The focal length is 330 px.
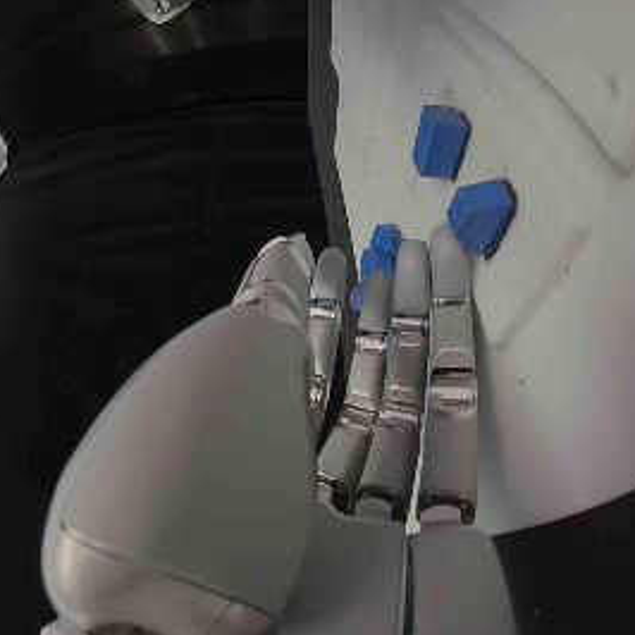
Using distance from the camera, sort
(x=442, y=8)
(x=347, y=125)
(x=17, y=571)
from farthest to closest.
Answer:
(x=17, y=571)
(x=347, y=125)
(x=442, y=8)

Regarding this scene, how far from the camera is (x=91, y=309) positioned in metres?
0.705

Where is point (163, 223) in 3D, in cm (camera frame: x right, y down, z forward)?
(-42.1, -21.2, 81.5)

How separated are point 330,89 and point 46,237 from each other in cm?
97.6

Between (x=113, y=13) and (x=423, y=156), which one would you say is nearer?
(x=423, y=156)

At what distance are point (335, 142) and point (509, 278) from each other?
0.362 m

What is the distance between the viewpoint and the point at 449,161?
13.1 centimetres

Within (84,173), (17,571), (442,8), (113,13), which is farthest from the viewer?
(84,173)

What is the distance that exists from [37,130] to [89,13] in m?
0.602

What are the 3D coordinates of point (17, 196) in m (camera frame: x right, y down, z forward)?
(-1.167, -0.392, 0.881)

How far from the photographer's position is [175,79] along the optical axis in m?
0.958

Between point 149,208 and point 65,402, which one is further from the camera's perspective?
point 149,208

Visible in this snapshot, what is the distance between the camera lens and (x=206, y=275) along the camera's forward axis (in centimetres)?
75.2

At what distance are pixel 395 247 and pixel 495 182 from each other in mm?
105

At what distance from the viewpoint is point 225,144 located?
3.089ft

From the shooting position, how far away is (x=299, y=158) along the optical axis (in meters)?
0.915

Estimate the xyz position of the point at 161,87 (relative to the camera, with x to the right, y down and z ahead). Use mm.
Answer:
(-537, -682, 970)

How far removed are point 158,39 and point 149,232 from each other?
22.34 inches

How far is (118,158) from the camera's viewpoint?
931 mm

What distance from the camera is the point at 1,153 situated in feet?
3.129

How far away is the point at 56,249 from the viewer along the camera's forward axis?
0.779 metres

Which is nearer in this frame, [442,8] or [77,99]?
[442,8]

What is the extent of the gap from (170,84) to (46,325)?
2.627 feet
